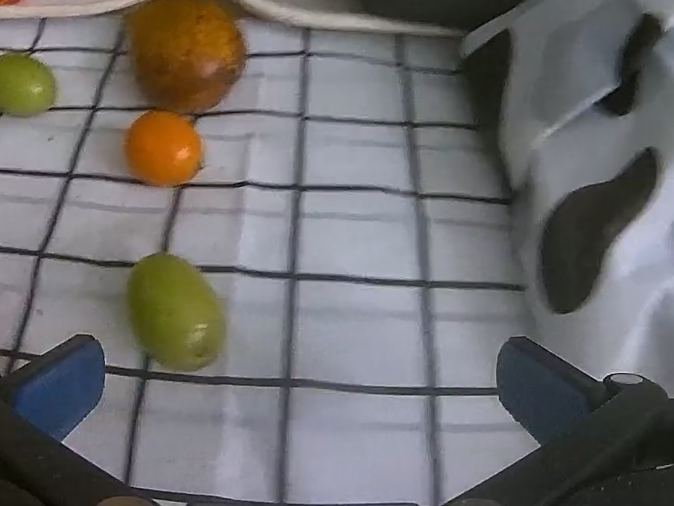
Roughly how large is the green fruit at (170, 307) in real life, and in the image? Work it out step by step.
Real span ≈ 3.8 cm
Edge pixels: (142, 259), (205, 365)
Span in the image = sqrt((205 - 142)^2 + (365 - 259)^2) = 123 px
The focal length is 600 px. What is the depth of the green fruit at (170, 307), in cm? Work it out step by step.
Depth = focal length * real span / span in the image = 600 * 3.8 / 123 = 18.5 cm
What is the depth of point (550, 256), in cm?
18.7
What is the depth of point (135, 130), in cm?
22.1
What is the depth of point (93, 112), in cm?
25.3
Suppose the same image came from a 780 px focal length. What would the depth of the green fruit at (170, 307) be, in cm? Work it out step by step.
Depth = focal length * real span / span in the image = 780 * 3.8 / 123 = 24.1 cm
